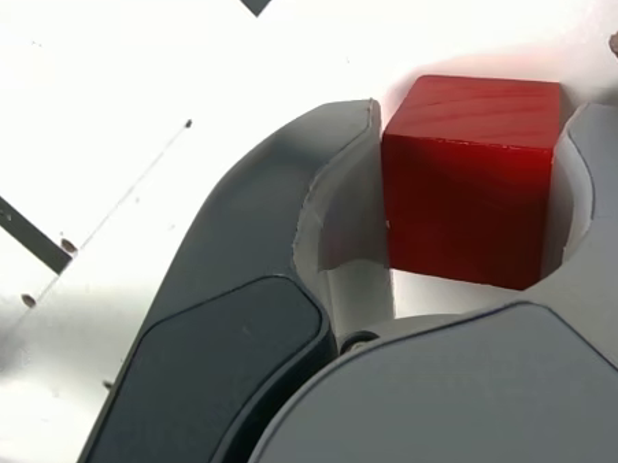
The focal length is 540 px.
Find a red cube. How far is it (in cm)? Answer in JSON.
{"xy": [474, 177], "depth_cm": 11.8}
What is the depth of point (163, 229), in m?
0.225
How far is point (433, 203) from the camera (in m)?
0.125
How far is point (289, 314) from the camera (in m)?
0.070
